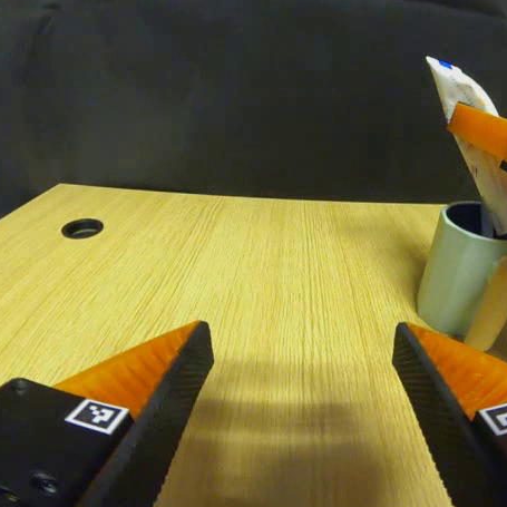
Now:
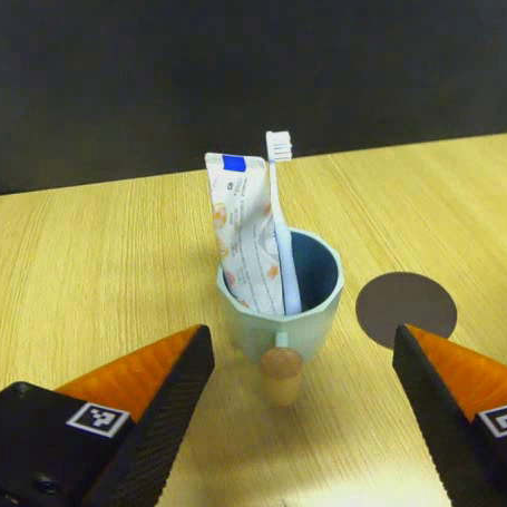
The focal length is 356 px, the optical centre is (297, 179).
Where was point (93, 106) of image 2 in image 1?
[298, 122]
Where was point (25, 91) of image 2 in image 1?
[239, 97]
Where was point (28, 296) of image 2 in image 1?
[198, 265]
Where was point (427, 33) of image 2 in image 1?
out of view
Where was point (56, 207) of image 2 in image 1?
[231, 208]
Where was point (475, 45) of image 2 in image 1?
out of view
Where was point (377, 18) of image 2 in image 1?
out of view
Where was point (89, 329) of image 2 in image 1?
[269, 296]
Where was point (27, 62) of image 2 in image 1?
[250, 72]
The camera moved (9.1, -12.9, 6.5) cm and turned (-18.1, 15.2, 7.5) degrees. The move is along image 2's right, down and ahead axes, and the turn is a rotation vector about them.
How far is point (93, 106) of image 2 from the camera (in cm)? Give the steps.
Same point in image 1: (298, 122)
Lens distortion: too large to triangulate
Estimated depth ~ 34.8 cm
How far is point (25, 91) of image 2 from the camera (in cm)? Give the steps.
Same point in image 1: (239, 97)
Lens distortion: too large to triangulate
Estimated depth ~ 30.4 cm
